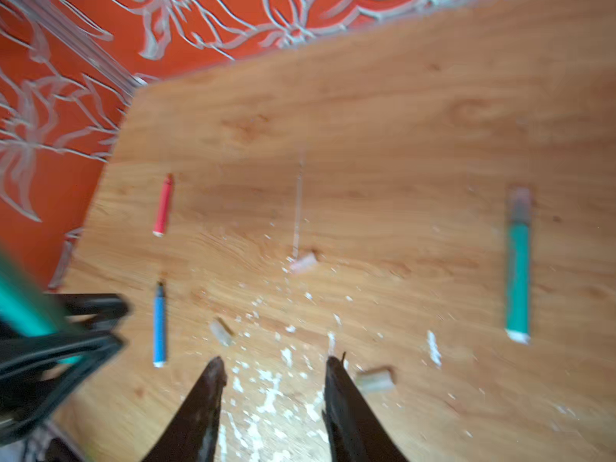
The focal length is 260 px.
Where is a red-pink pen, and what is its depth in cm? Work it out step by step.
Pixel: (159, 228)
Endpoints: (157, 236), (170, 174)
Apparent size = √((170 - 157)² + (236 - 174)²) = 63 px
Physical size ≈ 12.0 cm
Distance from the camera = focal length × physical size / apparent size = 260 × 12.0 / 63 = 49.5 cm
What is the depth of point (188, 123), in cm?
55.2
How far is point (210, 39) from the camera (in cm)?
54.2
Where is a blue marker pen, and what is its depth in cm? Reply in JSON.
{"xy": [159, 315], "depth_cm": 42.0}
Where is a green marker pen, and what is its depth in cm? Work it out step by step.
Pixel: (519, 201)
Endpoints: (517, 342), (519, 187)
Apparent size = √((519 - 517)² + (342 - 187)²) = 155 px
Physical size ≈ 13.9 cm
Distance from the camera = focal length × physical size / apparent size = 260 × 13.9 / 155 = 23.3 cm
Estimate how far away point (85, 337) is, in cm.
12.4
